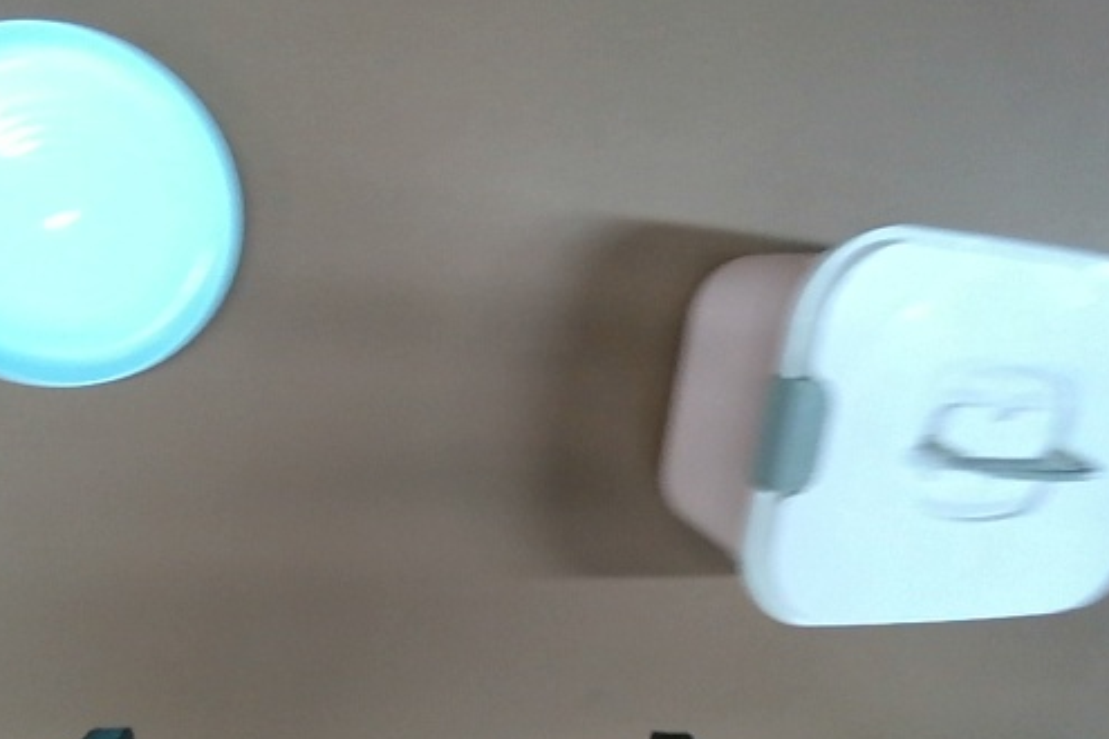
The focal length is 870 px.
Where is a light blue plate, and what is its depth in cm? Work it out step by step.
Location: (48, 218)
Edges: (43, 21), (43, 384)
Size in the image = 384 - 21 = 363 px
True size ≈ 18.7 cm
Distance from the camera = focal length × true size / size in the image = 870 × 18.7 / 363 = 44.8 cm
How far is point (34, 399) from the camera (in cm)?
49.3
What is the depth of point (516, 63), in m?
0.532
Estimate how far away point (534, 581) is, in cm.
63.3
